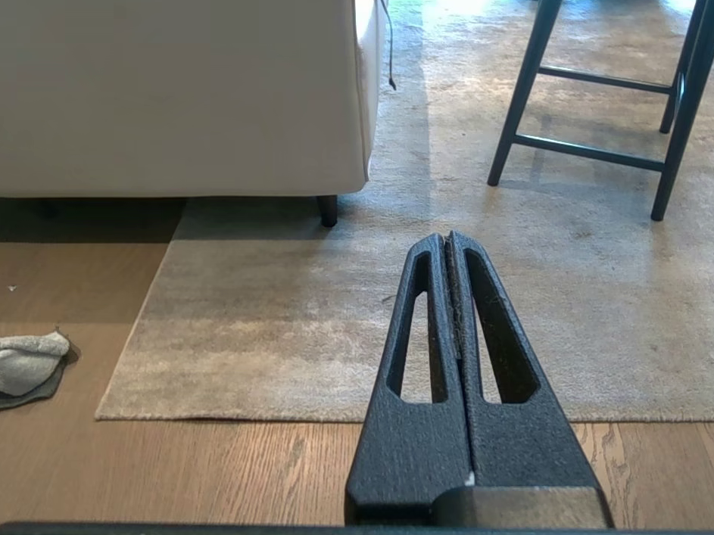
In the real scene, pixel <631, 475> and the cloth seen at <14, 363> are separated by 982 millimeters, point to point.
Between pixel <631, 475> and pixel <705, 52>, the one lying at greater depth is pixel <705, 52>.
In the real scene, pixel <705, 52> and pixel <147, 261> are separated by 1144 millimeters, point to point.
